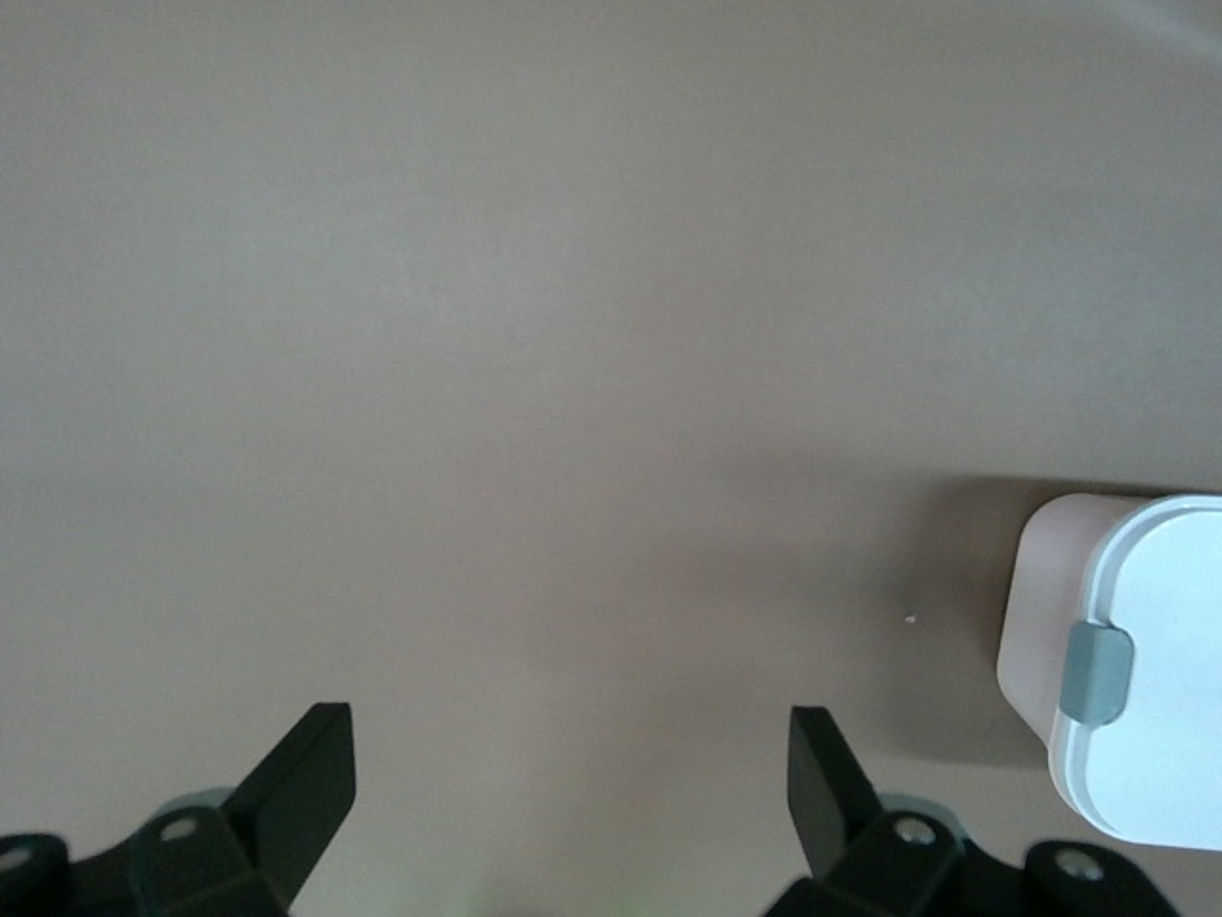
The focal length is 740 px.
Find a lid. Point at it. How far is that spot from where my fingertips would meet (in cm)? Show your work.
Where the fingertips would meet: at (570, 746), depth ≈ 16.4 cm
Lid: at (1135, 749), depth ≈ 48.2 cm
Ahead = object depth - fingertip depth = 48.2 - 16.4 = 31.8 cm
Right of the fingertips ≈ 35.1 cm
Down from the fingertips ≈ 12.4 cm
Straight-line distance = √(ahead² + right² + down²) = √(31.8² + 35.1² + 12.4²) = 49.0 cm
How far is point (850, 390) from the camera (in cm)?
60.3
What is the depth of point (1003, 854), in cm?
66.3
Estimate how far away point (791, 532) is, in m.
0.620
